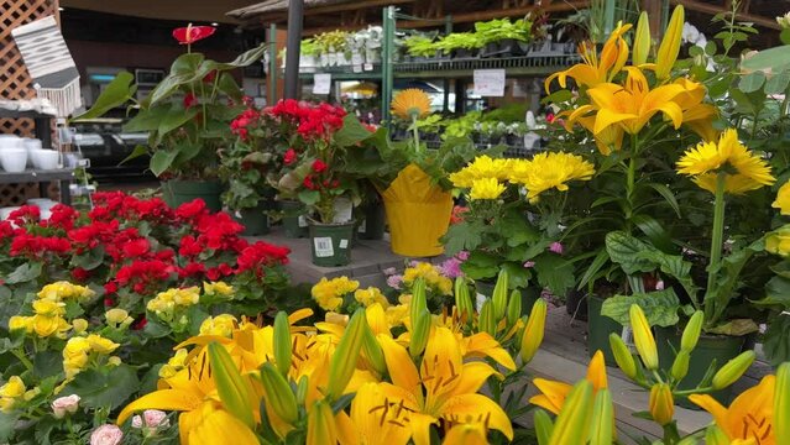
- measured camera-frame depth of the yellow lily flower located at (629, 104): 4 feet
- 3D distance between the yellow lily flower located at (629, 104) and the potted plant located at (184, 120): 4 feet
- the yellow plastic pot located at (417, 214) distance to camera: 6 feet
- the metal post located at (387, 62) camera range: 13 feet
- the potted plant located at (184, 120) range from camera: 7 feet
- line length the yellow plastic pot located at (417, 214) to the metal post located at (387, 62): 7 feet
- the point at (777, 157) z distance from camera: 4 feet
